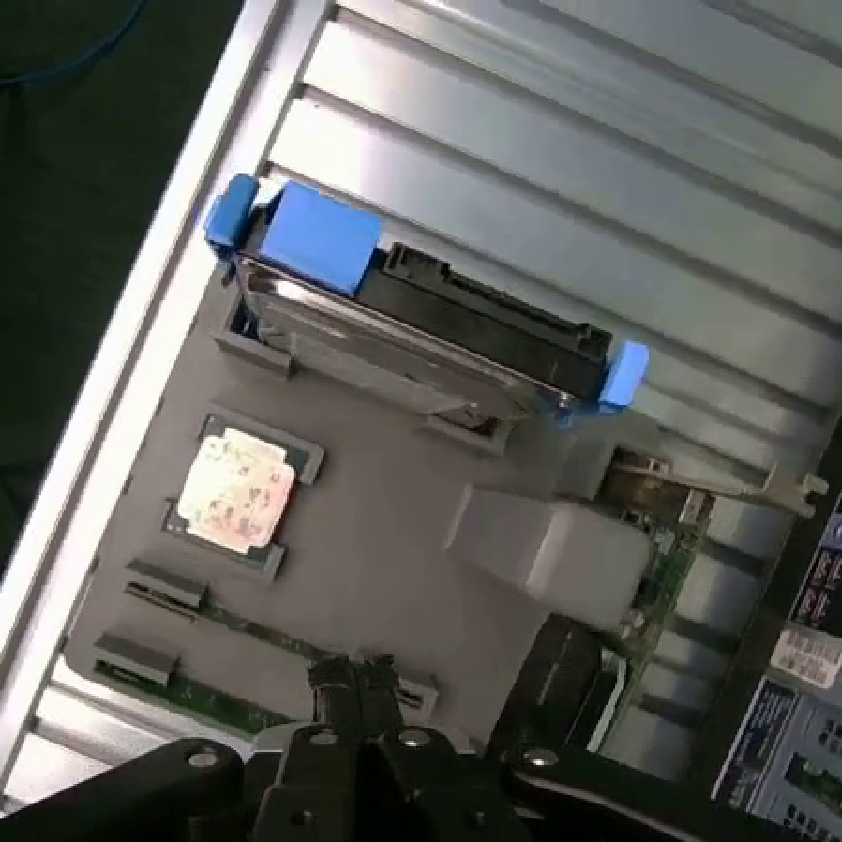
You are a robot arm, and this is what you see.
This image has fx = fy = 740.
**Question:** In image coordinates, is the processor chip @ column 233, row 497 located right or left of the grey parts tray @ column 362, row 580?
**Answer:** left

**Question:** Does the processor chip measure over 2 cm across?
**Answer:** yes

